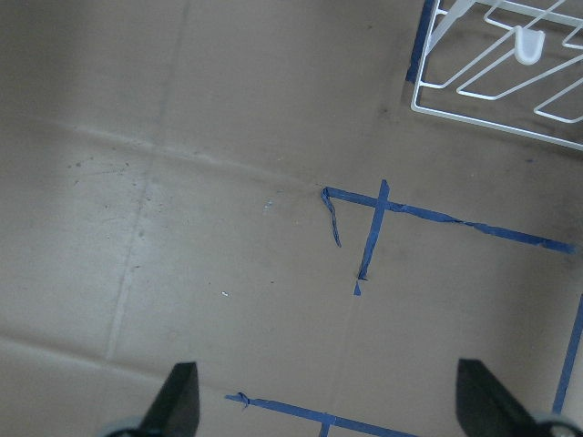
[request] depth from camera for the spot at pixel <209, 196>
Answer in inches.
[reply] 18.0
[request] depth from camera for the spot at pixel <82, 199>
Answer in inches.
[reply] 18.1
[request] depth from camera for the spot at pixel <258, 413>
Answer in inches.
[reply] 18.1
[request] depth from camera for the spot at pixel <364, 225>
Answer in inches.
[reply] 18.0
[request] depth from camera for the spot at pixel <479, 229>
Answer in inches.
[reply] 18.0
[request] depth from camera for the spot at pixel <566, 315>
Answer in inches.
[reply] 18.0
